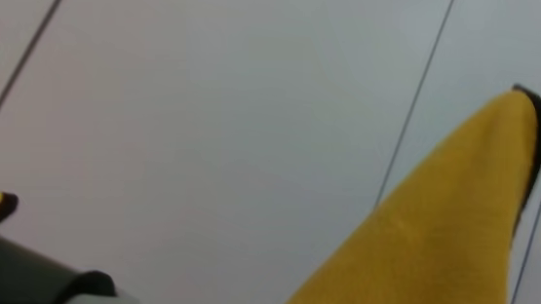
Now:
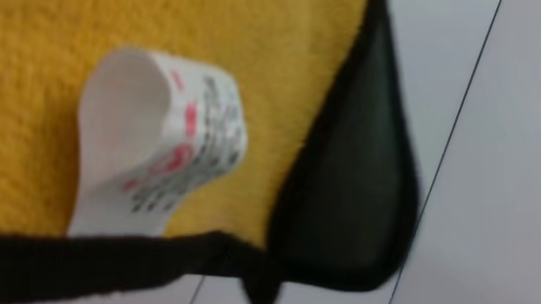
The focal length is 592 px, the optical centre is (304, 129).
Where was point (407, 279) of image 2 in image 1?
[532, 277]
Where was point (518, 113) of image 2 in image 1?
out of view
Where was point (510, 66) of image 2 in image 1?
out of view
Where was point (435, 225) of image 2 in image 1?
out of view
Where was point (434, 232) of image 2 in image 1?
out of view
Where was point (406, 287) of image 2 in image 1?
[532, 284]
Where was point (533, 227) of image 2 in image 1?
out of view
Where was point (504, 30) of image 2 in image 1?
out of view
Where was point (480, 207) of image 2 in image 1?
out of view
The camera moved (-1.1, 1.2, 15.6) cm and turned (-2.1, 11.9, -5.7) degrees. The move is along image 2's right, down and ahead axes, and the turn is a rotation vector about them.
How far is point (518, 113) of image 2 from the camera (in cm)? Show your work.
In image 1: out of view, so can't triangulate
Estimated depth ≈ 83.6 cm
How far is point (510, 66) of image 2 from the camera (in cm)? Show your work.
In image 1: out of view, so can't triangulate
Estimated depth ≈ 85.8 cm
